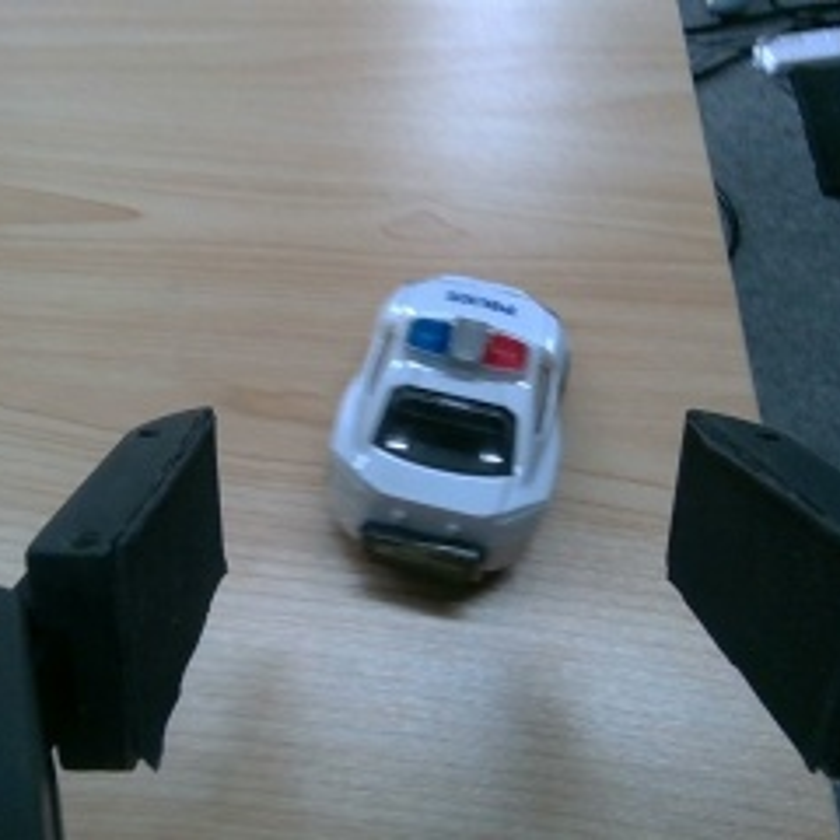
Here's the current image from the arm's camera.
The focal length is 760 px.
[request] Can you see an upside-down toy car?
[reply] no
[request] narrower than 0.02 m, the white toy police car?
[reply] no
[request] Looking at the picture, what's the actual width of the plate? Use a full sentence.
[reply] I can't find the plate in this picture.
